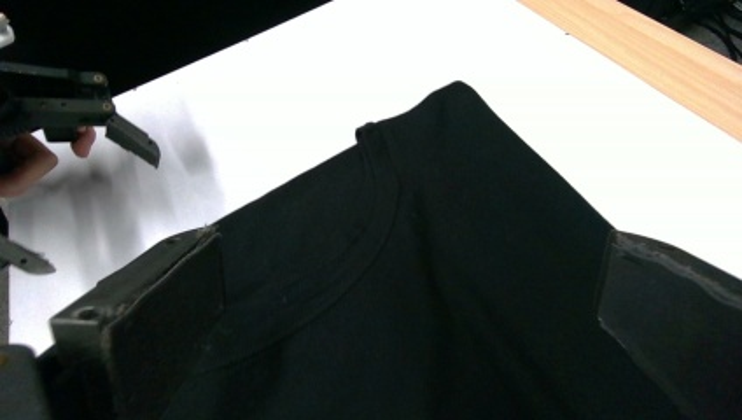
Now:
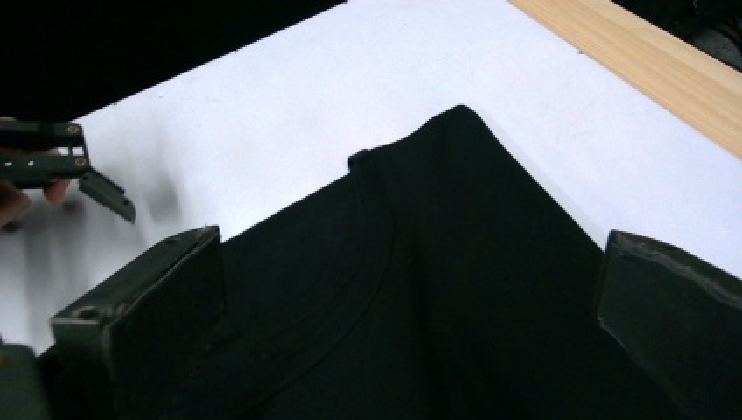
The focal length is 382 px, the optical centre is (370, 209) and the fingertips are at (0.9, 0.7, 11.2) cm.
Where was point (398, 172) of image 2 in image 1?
[402, 142]
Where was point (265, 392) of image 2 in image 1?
[287, 330]
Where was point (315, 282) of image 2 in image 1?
[329, 237]
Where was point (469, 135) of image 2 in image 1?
[467, 108]
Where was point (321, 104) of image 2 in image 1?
[329, 83]
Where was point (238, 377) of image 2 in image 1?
[262, 317]
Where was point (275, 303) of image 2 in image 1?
[293, 256]
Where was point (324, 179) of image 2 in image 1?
[334, 149]
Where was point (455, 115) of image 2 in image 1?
[452, 91]
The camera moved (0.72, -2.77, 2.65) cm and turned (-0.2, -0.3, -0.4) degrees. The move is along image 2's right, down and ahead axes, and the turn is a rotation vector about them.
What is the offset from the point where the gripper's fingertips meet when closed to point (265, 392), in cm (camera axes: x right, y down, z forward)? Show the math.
Same point in image 1: (287, 330)
Lens distortion: small
Without the rotation = (287, 330) rotated by (0.2, 0.3, 0.4) degrees = (288, 328)
Disparity in y = 328 - 392 = -64 px
Pixels from centre = 328 - 209 = 119 px
Depth = (focal length * move down - pixels from centre * move ahead) / disparity = (382 * (-2.77) - 119 * 2.65) / (-64) = (-1058.14 - 315.35) / (-64) = -1373.49 / (-64) = 21.5 cm
Right of the camera = (x - centre x) * depth / focal length = (265 - 370) * 21.5 / 382 = -5.9 cm
Down from the camera = (y - centre y) * depth / focal length = (392 - 209) * 21.5 / 382 = 10.3 cm
From the fingertips = (right, down, depth) - fingertips = (-5.9, 10.3, 21.5) - (0.9, 0.7, 11.2) = (-6.8, 9.6, 10.3) cm
Is that point where the fingertips would close? no
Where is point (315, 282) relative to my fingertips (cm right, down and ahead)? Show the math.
Same point in image 1: (329, 237)
Lens distortion: small
Without the rotation = (329, 237) rotated by (0.2, 0.3, 0.4) degrees = (331, 235)
Disparity in y = 235 - 282 = -47 px
Pixels from centre = 235 - 209 = 26 px
Depth = (focal length * move down - pixels from centre * move ahead) / disparity = (382 * (-2.77) - 26 * 2.65) / (-47) = (-1058.14 - 68.9) / (-47) = -1127.04 / (-47) = 24.0 cm
Right of the camera = (x - centre x) * depth / focal length = (315 - 370) * 24.0 / 382 = -3.5 cm
Down from the camera = (y - centre y) * depth / focal length = (282 - 209) * 24.0 / 382 = 4.6 cm
From the fingertips = (right, down, depth) - fingertips = (-3.5, 4.6, 24.0) - (0.9, 0.7, 11.2) = (-4.4, 3.9, 12.8) cm
Is that point where the fingertips would close? no
